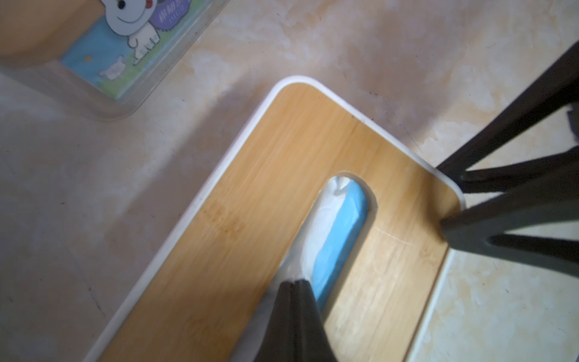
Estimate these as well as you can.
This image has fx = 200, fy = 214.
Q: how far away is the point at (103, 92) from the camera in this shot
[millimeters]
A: Measured from the camera, the point at (103, 92) is 128 mm away.
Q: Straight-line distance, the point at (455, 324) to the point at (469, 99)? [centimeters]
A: The direct distance between the point at (455, 324) and the point at (469, 99) works out to 19.2 cm.
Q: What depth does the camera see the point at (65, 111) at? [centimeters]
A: Seen from the camera, the point at (65, 111) lies at a depth of 14.0 cm.
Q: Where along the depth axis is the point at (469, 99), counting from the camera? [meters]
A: In this image, the depth of the point at (469, 99) is roughly 0.198 m.
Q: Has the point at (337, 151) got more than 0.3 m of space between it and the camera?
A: No
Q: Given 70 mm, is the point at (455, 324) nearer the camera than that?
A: No
